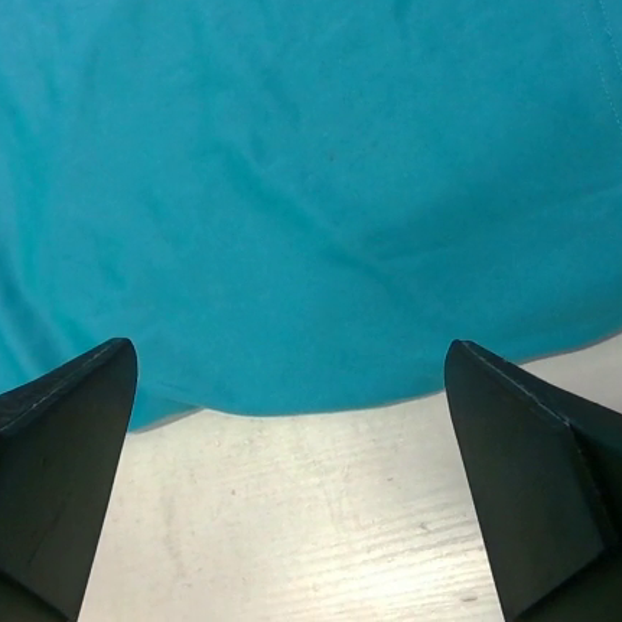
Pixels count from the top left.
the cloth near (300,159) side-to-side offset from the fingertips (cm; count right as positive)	0.9
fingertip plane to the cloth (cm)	16.2
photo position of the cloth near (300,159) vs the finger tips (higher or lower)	higher
